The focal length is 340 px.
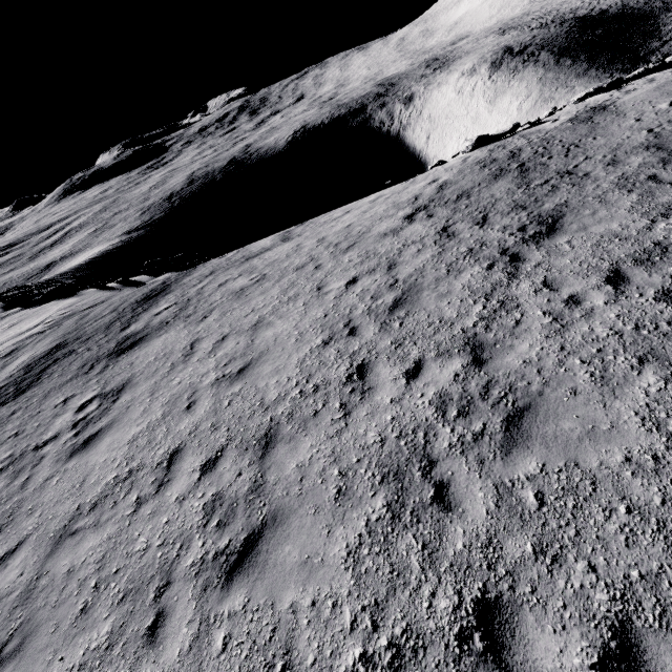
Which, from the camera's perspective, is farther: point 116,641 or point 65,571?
point 65,571

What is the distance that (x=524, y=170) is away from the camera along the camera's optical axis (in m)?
11.3

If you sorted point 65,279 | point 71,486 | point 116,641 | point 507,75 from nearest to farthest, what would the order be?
1. point 116,641
2. point 71,486
3. point 65,279
4. point 507,75

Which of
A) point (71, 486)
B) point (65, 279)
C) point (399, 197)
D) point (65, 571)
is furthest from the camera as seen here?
point (65, 279)

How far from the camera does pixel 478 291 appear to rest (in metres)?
7.31

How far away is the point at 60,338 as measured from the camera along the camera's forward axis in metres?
14.6

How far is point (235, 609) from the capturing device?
13.9 feet

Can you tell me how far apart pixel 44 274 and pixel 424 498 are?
9320cm

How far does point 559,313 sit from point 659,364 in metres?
1.65

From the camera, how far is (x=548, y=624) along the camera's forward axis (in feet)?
10.6

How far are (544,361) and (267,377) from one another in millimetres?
5387

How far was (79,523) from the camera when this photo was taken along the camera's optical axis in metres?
6.21

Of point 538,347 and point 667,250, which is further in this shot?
point 667,250

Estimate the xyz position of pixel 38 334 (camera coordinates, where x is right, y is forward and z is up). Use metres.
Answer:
(-14.58, 16.45, 0.08)

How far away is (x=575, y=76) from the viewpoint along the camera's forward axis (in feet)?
180

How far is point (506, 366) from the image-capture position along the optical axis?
5.59 metres

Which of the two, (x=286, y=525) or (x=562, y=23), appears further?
(x=562, y=23)

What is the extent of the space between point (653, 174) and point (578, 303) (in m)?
5.48

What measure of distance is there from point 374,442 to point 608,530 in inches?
115

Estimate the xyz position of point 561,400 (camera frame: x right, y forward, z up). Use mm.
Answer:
(3242, 4836, -929)

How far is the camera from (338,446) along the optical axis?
18.2 ft

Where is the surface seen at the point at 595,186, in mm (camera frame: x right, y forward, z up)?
(6913, 8938, 3980)

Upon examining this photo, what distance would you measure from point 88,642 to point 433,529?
4.89 metres
